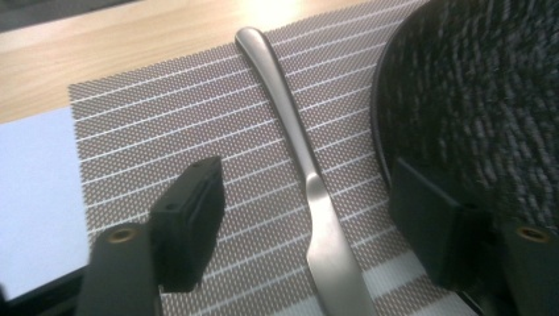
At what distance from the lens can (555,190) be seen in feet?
0.44

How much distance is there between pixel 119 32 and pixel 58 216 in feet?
0.47

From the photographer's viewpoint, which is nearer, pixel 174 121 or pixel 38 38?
pixel 174 121

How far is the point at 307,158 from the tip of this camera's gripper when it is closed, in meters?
0.04

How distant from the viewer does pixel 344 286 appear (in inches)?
4.88

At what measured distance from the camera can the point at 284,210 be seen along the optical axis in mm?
138

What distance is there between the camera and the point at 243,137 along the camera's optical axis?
0.15m

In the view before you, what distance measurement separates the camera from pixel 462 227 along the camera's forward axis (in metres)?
0.07

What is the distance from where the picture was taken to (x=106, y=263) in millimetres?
59

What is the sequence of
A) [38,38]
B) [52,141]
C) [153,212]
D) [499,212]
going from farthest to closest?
1. [38,38]
2. [52,141]
3. [499,212]
4. [153,212]

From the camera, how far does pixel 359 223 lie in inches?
5.35

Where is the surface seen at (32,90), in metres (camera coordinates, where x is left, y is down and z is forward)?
(0.162, -0.044, 0.186)

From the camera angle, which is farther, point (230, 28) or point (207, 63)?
point (230, 28)

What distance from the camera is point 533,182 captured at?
0.14m

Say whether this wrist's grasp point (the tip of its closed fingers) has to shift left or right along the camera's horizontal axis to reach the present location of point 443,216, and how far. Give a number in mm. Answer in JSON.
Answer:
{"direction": "right", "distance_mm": 32}

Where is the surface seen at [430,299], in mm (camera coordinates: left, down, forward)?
(-66, 62, 123)

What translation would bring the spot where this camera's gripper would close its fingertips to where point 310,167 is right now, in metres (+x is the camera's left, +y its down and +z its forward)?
(-0.006, -0.001, 0.032)

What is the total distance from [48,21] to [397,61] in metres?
0.25

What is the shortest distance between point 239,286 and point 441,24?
6.87 inches

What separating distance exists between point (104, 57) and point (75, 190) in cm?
10.7

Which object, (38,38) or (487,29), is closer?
(487,29)

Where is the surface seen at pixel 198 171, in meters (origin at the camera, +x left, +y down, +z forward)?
(0.026, 0.005, 0.091)

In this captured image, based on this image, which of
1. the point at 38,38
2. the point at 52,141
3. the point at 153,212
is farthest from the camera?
the point at 38,38

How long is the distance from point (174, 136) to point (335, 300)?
0.11 meters

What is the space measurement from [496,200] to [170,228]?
141mm

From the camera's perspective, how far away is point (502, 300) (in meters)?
0.06

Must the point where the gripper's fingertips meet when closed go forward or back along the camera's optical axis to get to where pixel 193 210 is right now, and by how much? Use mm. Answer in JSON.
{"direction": "back", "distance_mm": 37}
